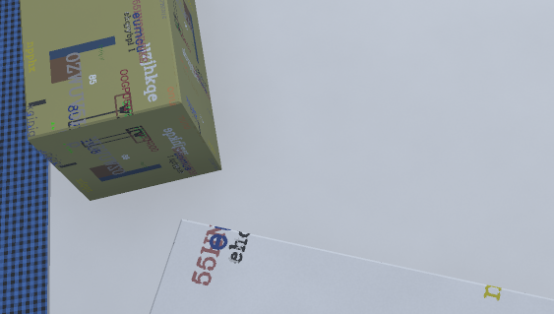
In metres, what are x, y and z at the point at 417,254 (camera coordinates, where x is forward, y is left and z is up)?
(0.421, -0.064, -0.045)

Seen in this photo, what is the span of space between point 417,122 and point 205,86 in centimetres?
10.8

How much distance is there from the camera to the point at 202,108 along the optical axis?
43.8cm

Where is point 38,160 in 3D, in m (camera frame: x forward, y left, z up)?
(1.467, 0.373, -0.006)

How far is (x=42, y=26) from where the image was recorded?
0.416 m

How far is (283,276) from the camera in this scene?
33.8cm

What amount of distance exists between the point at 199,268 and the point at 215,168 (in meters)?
0.113

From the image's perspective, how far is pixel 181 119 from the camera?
401mm

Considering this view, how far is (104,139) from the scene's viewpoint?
1.330 feet

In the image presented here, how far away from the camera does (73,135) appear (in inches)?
15.65

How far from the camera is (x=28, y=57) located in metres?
0.410

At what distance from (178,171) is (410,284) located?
0.518 ft

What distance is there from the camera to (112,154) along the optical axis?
0.419 meters

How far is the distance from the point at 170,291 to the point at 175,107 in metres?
0.085

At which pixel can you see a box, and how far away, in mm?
(112,48), 404 mm
